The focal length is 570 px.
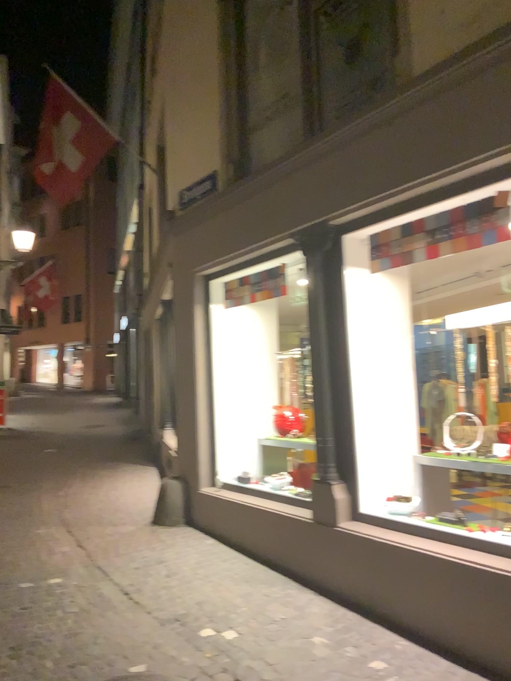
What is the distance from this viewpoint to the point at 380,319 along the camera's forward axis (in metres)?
4.53

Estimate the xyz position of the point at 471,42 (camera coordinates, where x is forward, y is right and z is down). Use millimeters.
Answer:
(3271, 1250, -1678)

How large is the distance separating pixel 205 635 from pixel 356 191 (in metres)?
3.13

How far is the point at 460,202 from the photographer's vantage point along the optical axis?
3.59 m

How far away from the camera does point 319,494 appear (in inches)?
172

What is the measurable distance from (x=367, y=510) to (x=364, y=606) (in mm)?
693

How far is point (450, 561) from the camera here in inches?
133

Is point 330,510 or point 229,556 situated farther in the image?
point 229,556

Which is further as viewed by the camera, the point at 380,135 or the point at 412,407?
the point at 412,407

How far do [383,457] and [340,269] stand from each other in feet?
4.92

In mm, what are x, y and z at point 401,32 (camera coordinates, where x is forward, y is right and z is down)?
(3895, 1013, -2071)

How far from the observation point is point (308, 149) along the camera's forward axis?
14.7 ft

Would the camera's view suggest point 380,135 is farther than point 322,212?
No

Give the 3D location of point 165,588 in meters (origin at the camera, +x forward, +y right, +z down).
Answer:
(4.22, -0.67, 1.90)

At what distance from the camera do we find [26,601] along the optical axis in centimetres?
394

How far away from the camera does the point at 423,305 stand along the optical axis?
4.70m

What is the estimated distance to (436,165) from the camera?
350cm

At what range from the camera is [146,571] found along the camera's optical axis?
4.53 m

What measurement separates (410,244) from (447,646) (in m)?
2.53

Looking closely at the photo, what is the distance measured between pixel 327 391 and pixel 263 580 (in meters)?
1.53

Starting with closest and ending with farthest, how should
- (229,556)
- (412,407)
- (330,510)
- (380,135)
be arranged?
(380,135) → (330,510) → (412,407) → (229,556)

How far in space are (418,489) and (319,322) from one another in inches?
58.5

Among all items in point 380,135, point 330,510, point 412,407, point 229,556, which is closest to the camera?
point 380,135
